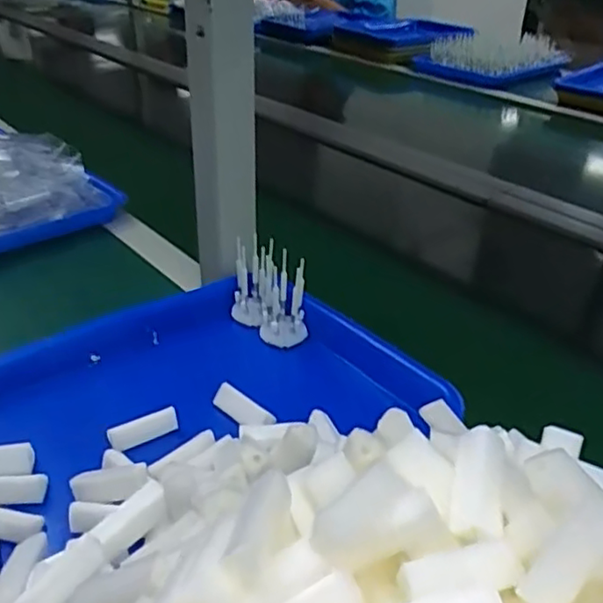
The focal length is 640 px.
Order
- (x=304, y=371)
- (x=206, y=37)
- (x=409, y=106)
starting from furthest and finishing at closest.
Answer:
(x=409, y=106) > (x=304, y=371) > (x=206, y=37)

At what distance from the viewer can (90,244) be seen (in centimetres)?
74.2

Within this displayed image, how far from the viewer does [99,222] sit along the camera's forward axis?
0.781m

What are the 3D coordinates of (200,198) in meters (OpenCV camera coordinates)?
(-0.094, -0.096, 0.592)

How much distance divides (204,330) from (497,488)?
33.3 centimetres

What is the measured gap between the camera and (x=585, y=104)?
1379mm

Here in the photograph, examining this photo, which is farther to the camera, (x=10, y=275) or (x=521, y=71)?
(x=521, y=71)

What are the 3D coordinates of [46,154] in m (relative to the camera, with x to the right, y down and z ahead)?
(-0.328, -0.189, 0.806)

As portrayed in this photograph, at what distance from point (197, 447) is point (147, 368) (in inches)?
5.66

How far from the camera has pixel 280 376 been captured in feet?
1.875

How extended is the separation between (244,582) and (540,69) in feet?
5.137

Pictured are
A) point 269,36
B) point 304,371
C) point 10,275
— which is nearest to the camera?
point 304,371

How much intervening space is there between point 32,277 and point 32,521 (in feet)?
1.300

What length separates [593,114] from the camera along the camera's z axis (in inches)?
54.45

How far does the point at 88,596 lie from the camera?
10.87 inches

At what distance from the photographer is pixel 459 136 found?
5.071 ft

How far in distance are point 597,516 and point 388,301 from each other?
174.6cm

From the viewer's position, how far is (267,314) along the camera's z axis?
544 millimetres

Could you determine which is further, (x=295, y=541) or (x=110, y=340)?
(x=110, y=340)

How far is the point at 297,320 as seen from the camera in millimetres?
539

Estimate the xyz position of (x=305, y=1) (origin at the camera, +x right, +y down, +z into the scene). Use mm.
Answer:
(15, -1084, 2287)

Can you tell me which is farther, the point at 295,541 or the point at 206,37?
the point at 206,37

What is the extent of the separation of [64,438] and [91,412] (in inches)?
1.11
